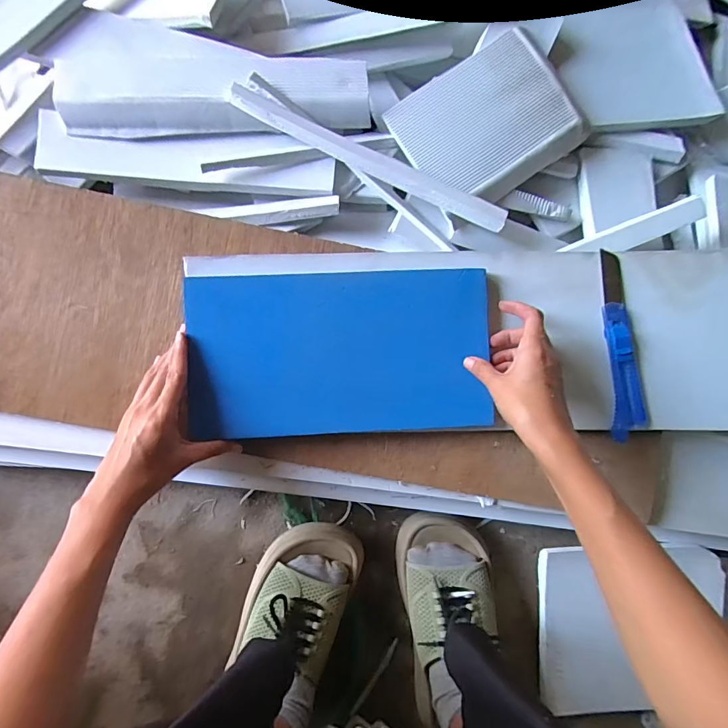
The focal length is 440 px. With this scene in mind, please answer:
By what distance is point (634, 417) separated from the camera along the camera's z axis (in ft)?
1.438

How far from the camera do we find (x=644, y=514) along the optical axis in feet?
1.462

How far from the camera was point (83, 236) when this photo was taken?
42.2 cm

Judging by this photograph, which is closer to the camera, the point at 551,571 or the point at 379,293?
the point at 379,293

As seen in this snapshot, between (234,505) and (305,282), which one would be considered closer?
(305,282)

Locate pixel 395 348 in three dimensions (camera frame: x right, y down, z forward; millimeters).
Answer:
(31, -15, 431)

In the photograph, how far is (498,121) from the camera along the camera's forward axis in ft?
1.499

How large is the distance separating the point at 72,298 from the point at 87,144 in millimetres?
152

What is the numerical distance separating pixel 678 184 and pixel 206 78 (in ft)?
1.773

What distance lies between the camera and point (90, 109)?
41.4 cm

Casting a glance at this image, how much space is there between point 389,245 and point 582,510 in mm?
310

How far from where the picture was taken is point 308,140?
430 millimetres

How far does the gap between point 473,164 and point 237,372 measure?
0.315 meters

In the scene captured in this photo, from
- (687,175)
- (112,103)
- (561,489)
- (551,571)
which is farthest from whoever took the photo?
(687,175)

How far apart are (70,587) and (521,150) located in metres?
0.548

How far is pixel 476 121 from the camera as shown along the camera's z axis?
457 millimetres

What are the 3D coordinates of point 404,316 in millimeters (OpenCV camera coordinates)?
(39, -46, 431)

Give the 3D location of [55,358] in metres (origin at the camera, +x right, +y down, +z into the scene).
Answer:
(-0.295, -0.005, 0.415)

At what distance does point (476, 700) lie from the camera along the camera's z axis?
328 mm

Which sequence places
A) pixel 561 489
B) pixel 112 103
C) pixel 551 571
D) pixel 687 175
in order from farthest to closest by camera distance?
pixel 687 175, pixel 551 571, pixel 112 103, pixel 561 489

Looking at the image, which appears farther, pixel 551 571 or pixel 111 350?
pixel 551 571

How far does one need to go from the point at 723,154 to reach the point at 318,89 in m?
0.490

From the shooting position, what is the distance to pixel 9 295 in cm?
41.4
